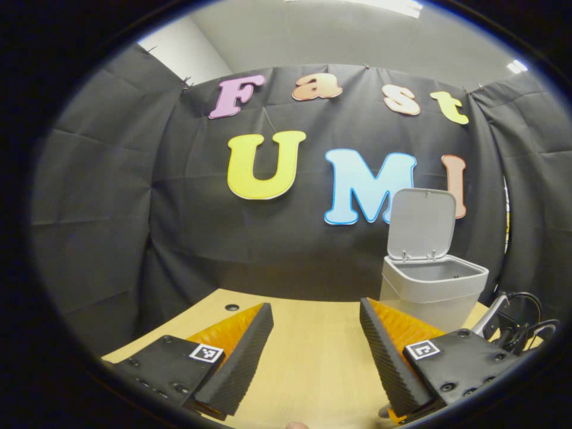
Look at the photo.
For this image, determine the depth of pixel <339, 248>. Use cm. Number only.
71.3
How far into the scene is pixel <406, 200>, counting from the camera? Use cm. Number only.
41.4
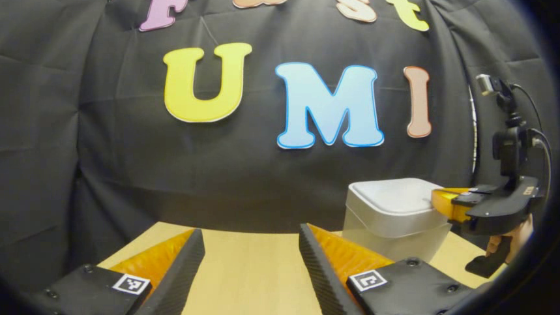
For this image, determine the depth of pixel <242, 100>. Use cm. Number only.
69.4
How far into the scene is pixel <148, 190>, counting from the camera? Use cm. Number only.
71.5
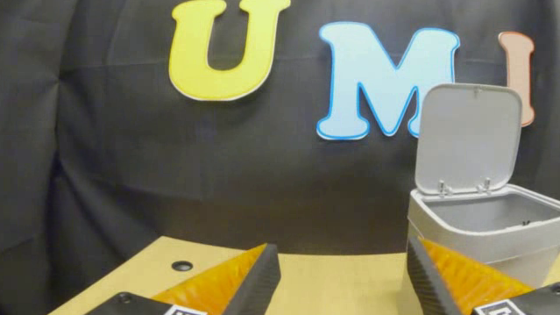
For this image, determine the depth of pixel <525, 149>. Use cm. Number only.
59.3
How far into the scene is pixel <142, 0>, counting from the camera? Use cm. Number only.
70.2
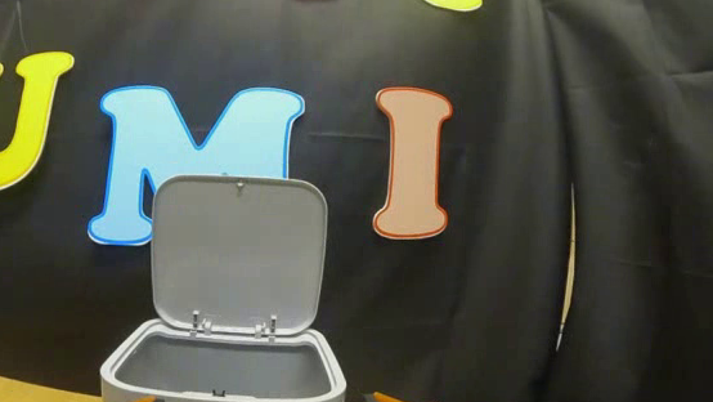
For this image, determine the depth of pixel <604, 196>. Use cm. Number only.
66.7
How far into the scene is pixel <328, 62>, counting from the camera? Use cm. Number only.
69.9
